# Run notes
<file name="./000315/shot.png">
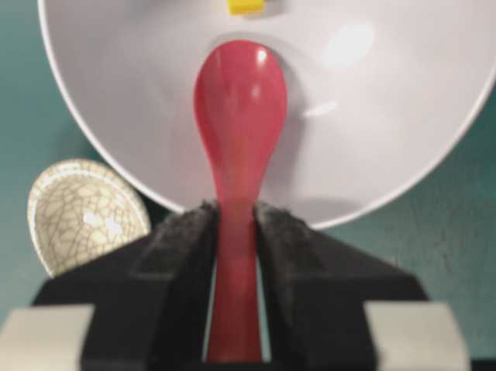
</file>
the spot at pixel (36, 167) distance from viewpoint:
26.6 centimeters
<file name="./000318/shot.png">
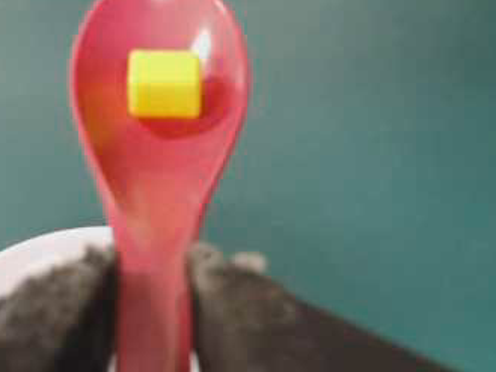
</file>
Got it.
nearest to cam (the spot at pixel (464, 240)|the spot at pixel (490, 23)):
the spot at pixel (464, 240)
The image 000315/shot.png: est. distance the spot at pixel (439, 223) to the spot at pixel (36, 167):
20.7 centimeters
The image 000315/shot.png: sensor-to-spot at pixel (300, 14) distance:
20.8 centimeters
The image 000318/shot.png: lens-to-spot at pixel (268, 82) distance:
52.0 centimeters
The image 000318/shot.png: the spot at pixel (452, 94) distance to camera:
52.1 centimeters
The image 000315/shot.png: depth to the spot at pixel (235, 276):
15.3 centimeters
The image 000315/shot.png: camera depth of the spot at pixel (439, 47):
17.7 centimeters
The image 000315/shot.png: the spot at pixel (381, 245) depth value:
25.3 centimeters
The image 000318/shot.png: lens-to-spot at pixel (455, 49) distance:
54.0 centimeters
